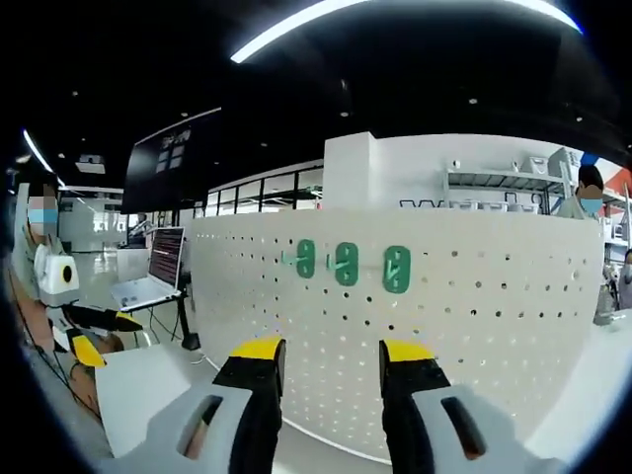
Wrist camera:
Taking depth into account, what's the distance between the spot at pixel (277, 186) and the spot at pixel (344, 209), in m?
4.466 metres
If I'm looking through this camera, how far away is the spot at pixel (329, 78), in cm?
177.6 centimetres
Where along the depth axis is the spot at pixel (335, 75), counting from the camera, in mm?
1727 millimetres
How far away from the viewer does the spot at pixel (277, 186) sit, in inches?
172.3 inches
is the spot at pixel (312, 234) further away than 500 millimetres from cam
no
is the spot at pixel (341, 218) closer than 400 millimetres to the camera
yes
